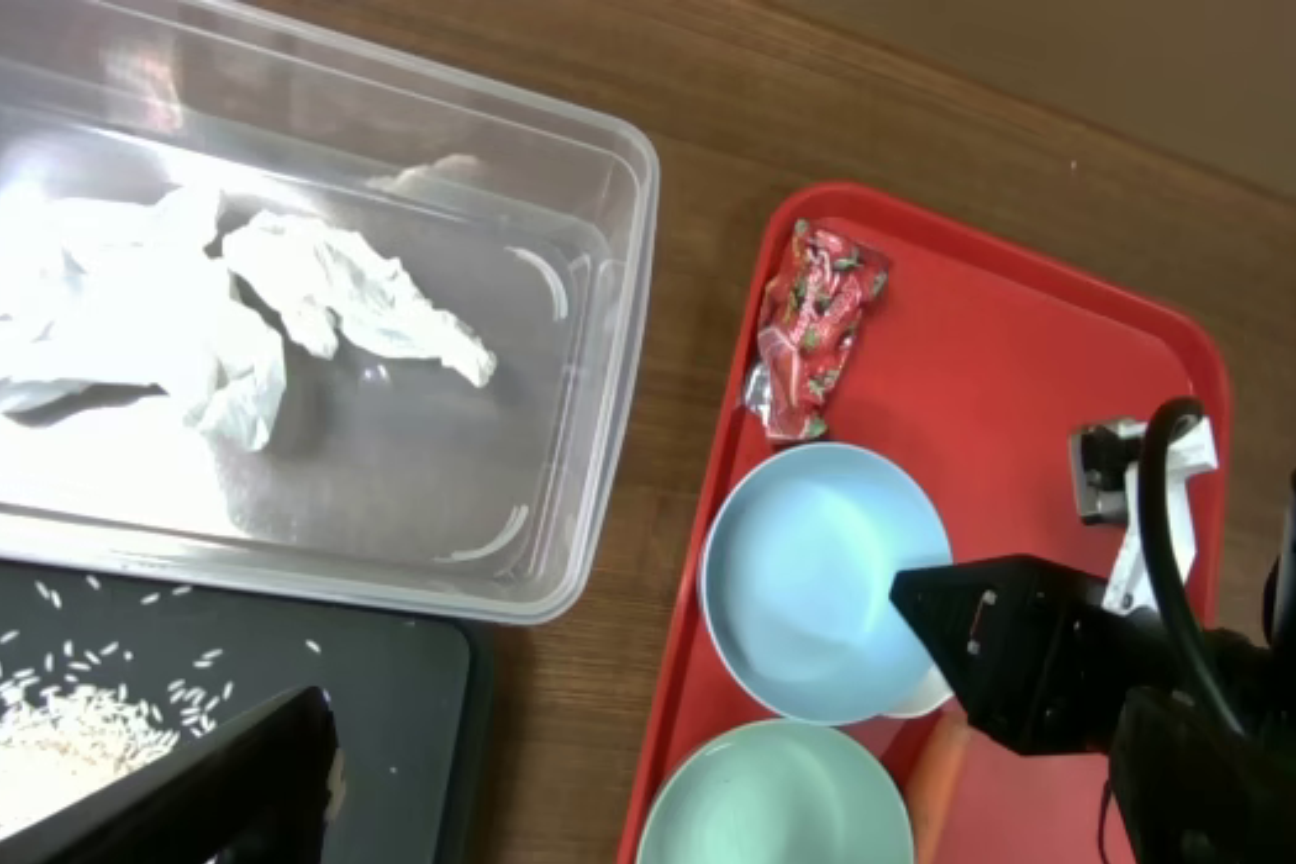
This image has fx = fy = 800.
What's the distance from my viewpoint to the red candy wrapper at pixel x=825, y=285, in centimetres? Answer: 40.6
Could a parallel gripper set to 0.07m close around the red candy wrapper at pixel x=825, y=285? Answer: Yes
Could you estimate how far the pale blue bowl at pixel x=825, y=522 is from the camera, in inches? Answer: 15.6
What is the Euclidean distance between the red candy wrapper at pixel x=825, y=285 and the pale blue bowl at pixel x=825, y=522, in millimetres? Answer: 119
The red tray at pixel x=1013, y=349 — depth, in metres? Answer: 0.451
